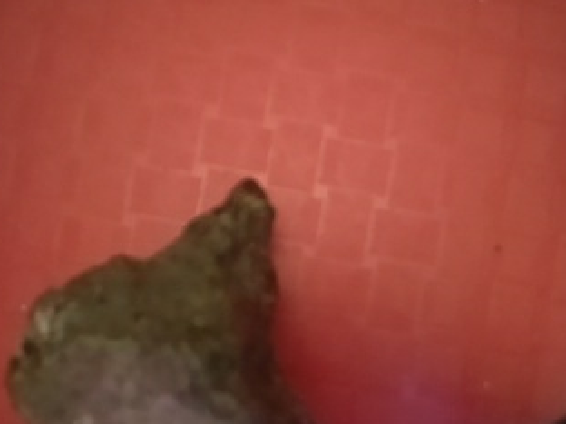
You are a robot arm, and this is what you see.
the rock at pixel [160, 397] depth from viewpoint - 5 cm.
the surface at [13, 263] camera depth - 8 cm.
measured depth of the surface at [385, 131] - 8 cm.
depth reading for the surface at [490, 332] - 8 cm.
